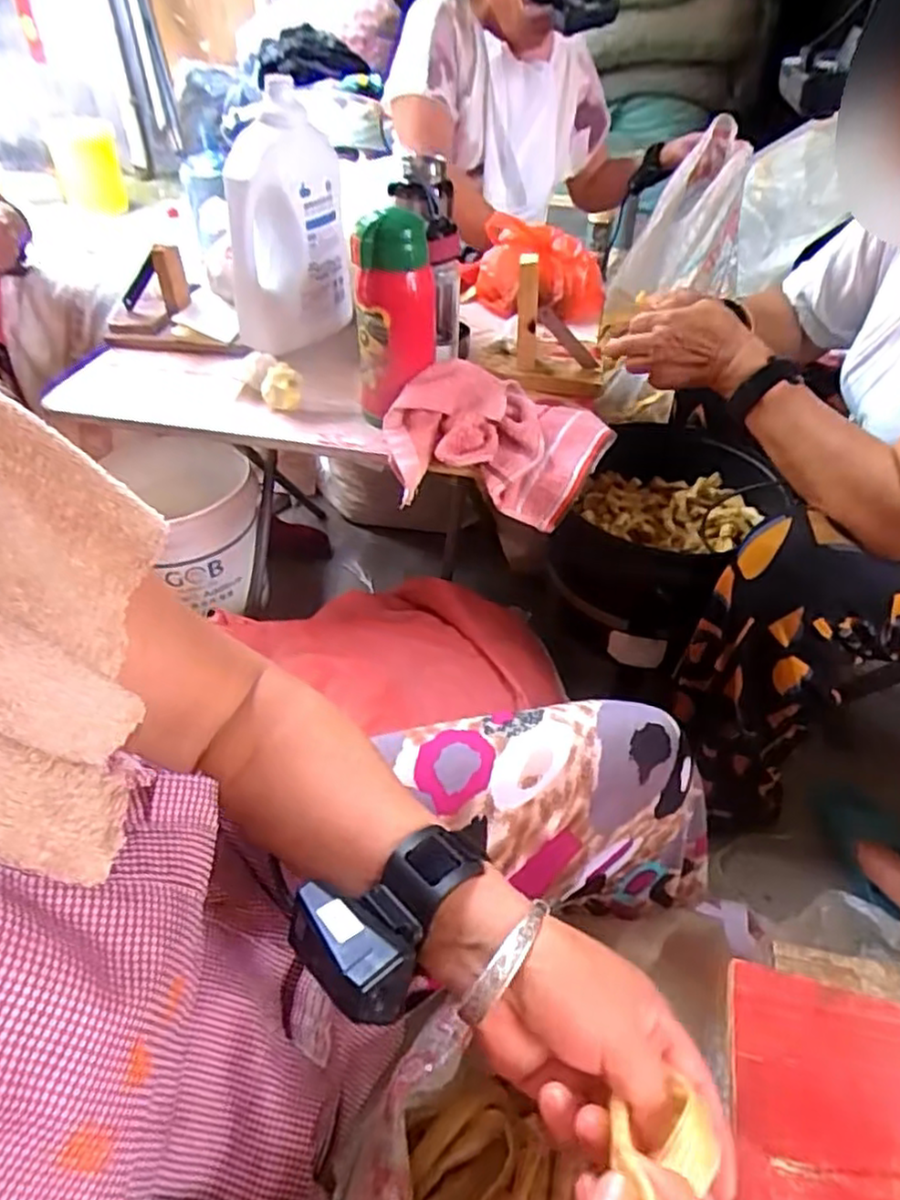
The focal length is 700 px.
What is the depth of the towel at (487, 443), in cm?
72.8
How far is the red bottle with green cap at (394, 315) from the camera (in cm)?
70.5
